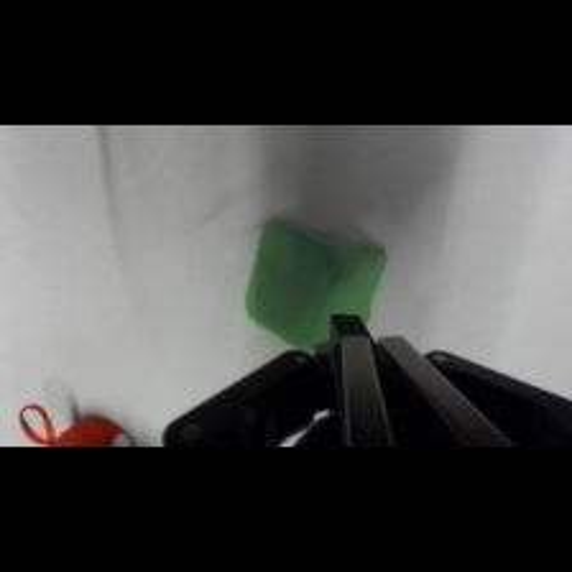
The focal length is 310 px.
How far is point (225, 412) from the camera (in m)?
0.086
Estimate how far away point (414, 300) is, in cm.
25.3
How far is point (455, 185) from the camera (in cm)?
23.1
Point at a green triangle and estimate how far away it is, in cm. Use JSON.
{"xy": [312, 284], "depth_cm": 20.8}
